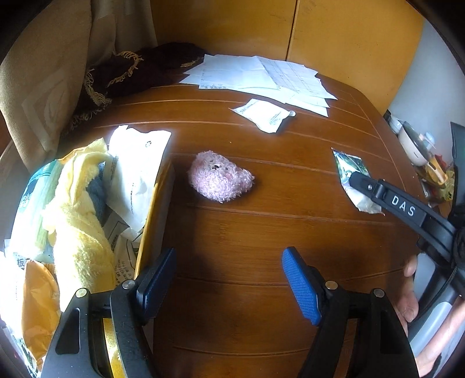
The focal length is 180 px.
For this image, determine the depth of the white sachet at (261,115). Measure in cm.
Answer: 23.0 cm.
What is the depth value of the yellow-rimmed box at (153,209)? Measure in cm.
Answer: 12.2 cm.
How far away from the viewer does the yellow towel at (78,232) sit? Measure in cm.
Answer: 7.3 cm.
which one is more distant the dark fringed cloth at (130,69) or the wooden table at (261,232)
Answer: The dark fringed cloth.
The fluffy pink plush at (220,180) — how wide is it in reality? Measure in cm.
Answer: 5.3 cm.
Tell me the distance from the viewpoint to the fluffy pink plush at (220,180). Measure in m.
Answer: 0.144 m.
